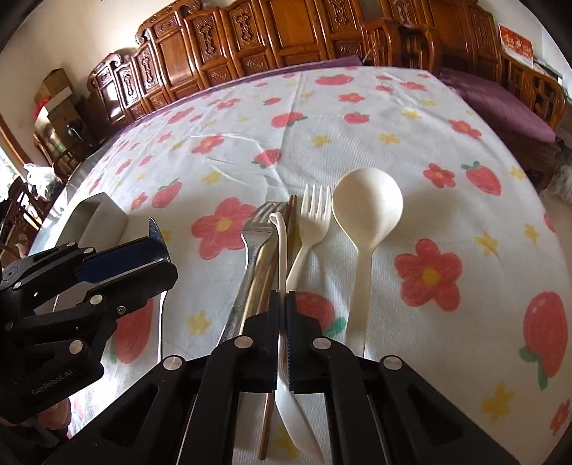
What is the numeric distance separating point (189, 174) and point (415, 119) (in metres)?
0.318

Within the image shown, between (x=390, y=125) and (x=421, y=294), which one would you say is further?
(x=390, y=125)

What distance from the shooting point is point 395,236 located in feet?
0.519

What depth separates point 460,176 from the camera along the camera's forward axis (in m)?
0.175

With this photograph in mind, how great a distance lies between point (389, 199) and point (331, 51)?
1098 mm

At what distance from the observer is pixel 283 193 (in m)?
0.211

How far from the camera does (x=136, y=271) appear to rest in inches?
3.73

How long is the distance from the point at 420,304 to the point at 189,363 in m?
0.137

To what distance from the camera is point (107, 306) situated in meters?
0.073

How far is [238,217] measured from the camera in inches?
8.16

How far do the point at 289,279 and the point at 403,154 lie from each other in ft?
0.581

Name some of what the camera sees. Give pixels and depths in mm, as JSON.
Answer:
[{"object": "white plastic knife", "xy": [281, 252], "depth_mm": 149}, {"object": "metal fork", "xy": [253, 230], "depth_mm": 174}, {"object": "chopsticks", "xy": [268, 274], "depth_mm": 158}, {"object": "white ladle spoon", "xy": [367, 206], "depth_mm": 165}, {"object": "white fork", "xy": [315, 214], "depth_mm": 183}, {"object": "flowered tabletop", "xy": [357, 116], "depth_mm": 270}]

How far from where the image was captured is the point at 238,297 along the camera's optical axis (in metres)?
0.160

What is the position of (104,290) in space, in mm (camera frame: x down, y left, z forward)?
(27, 86, 79)

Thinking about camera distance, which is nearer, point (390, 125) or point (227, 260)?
point (227, 260)

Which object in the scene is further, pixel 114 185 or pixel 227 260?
pixel 114 185

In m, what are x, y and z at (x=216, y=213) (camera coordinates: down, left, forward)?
(-0.019, 0.069, 0.218)

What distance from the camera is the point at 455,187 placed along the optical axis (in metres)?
0.170
